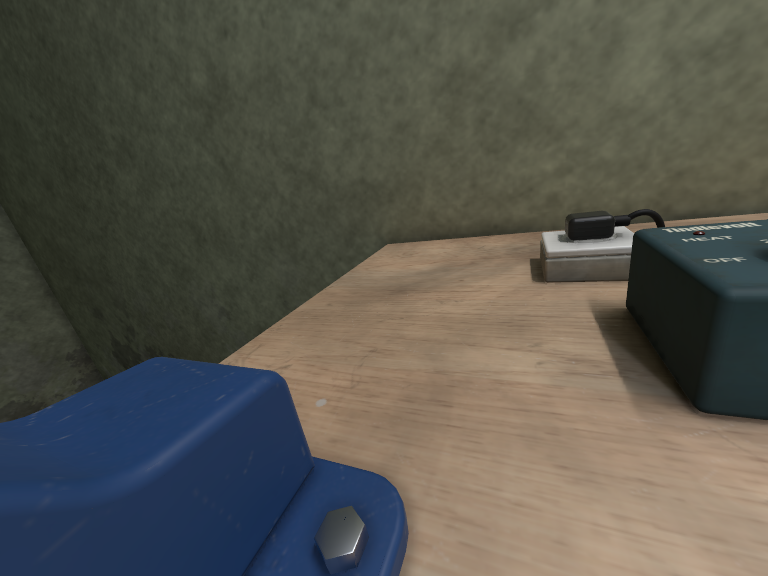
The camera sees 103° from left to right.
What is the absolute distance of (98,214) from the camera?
3.239 ft

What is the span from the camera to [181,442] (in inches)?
3.36

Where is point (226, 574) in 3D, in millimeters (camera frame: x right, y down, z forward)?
(-49, 89, 95)

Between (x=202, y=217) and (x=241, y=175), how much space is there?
0.196 meters

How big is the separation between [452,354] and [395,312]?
0.098 m

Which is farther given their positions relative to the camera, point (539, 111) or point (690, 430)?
point (539, 111)

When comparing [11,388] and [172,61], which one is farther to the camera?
[11,388]

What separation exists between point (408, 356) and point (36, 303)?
1.828m

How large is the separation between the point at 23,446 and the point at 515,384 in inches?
8.18

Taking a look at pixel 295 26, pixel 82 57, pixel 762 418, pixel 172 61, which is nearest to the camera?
pixel 762 418

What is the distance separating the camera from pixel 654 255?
188 millimetres

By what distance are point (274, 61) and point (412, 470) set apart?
71.4 cm

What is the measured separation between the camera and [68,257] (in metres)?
1.167

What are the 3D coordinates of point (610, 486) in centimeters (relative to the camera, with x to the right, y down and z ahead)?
(9.2, 8.0, 12.4)

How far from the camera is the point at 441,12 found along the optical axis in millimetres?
459

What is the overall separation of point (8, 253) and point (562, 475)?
1937 mm

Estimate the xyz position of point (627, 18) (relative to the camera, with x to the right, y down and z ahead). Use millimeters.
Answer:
(312, -345, 391)

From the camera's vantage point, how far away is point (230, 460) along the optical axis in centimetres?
9.7

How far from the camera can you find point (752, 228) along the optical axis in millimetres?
183

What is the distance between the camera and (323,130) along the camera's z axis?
0.598 meters

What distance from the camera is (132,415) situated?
0.100 m

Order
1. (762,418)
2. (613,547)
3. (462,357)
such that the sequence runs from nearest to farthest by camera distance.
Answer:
(613,547)
(762,418)
(462,357)

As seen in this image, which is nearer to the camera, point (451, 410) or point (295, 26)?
point (451, 410)
